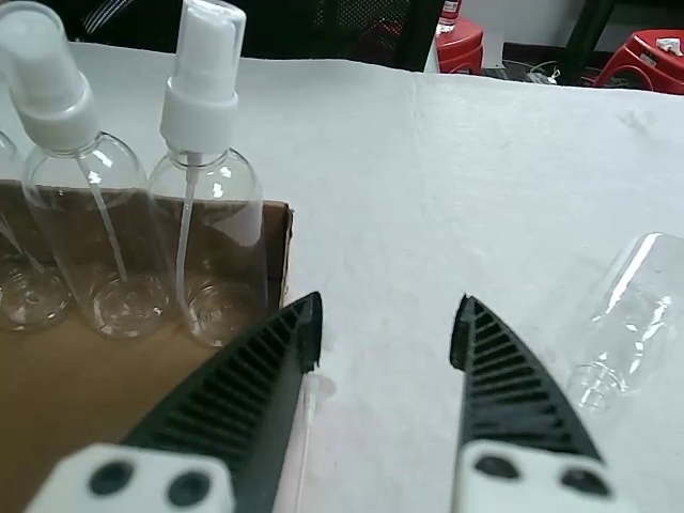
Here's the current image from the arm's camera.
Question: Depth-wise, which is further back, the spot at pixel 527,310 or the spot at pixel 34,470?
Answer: The spot at pixel 527,310

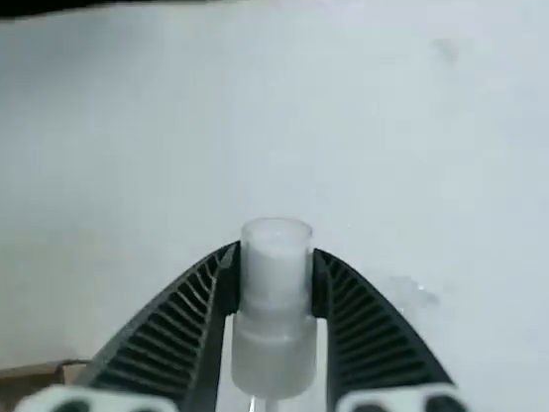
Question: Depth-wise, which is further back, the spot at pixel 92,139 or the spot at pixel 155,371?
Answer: The spot at pixel 92,139

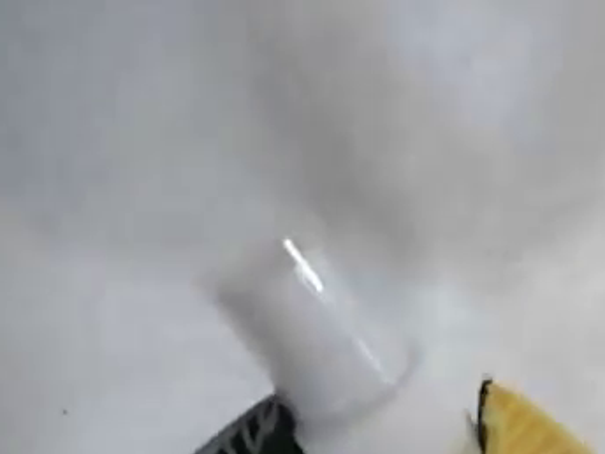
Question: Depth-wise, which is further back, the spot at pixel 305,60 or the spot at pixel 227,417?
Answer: The spot at pixel 227,417

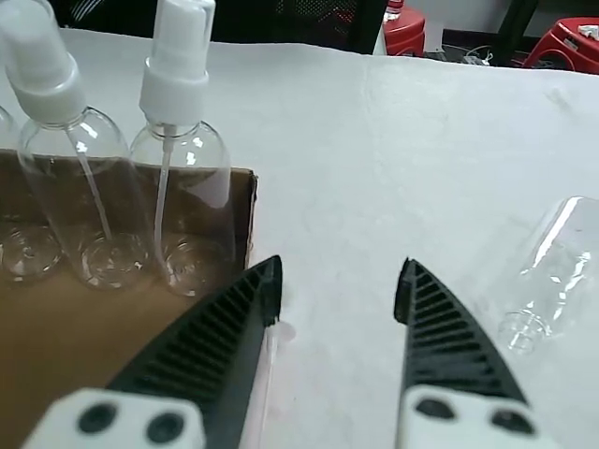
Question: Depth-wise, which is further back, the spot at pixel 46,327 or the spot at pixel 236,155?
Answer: The spot at pixel 236,155

